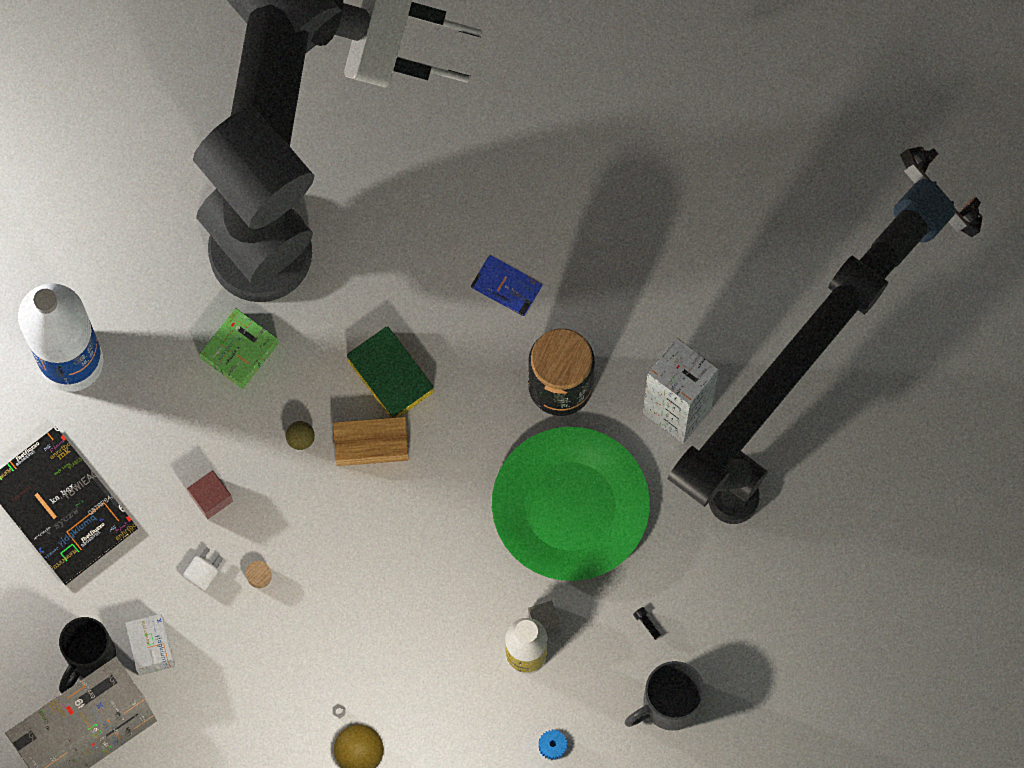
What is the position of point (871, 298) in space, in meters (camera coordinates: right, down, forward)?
(0.448, -0.107, 4.883)

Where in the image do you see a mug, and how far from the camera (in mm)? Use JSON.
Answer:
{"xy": [671, 697], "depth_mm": 5258}

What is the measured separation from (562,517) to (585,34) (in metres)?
0.696

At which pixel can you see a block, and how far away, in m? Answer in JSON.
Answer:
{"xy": [210, 494], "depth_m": 5.290}

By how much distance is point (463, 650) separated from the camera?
527.9 cm

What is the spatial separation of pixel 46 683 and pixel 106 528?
224 millimetres

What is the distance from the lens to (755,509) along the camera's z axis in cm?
529.9

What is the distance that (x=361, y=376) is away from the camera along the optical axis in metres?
5.351

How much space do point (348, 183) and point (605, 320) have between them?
40.7 centimetres

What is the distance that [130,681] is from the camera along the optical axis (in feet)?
16.620

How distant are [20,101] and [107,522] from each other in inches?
24.44

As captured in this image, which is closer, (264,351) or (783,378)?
(783,378)

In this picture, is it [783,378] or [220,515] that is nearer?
[783,378]

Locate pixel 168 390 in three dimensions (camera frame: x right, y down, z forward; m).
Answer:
(-0.471, 0.009, 5.371)

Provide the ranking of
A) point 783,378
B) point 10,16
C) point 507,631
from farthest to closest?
1. point 10,16
2. point 507,631
3. point 783,378

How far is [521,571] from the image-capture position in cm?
530.6

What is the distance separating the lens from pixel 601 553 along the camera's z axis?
17.392 feet

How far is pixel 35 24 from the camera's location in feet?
18.058

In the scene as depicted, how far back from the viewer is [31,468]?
17.492ft
